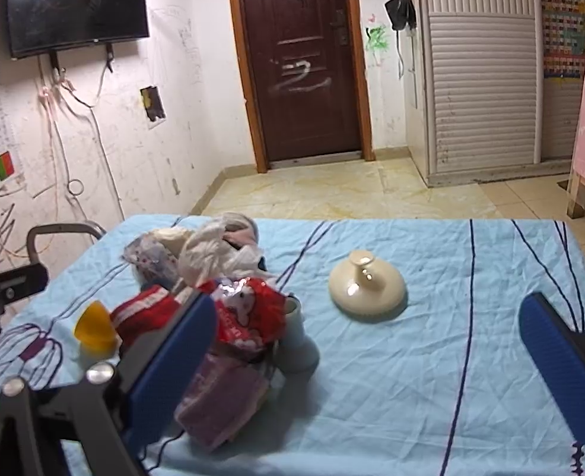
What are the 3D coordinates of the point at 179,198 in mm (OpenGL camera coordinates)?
(-681, 216, -2105)

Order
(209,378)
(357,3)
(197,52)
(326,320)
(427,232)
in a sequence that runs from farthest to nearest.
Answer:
1. (197,52)
2. (357,3)
3. (427,232)
4. (326,320)
5. (209,378)

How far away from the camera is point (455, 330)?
0.239 meters

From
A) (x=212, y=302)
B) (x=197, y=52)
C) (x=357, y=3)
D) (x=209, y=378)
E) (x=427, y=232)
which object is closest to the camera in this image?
(x=212, y=302)

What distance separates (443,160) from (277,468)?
2106 mm

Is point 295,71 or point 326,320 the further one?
point 295,71

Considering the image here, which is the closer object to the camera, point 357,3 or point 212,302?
point 212,302

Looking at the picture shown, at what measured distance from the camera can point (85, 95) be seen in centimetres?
123.4

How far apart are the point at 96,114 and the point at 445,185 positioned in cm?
193.2

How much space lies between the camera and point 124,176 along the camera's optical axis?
60.93 inches

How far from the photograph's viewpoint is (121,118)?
4.963 feet

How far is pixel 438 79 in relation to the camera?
5.732 ft

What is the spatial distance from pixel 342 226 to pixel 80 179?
124.1 centimetres

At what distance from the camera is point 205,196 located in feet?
8.046

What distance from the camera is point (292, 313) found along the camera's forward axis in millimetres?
231

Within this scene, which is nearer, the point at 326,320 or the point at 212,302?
the point at 212,302

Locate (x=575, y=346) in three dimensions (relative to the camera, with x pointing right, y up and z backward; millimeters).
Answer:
(69, -30, -69)

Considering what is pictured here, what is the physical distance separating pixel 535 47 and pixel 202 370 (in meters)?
2.263

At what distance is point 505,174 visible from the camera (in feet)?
6.416

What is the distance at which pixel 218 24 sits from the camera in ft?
7.415

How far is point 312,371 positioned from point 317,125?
258.2 cm

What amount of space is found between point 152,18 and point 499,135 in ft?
7.081

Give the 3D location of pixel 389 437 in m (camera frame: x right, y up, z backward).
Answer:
(0.049, -0.115, -0.182)
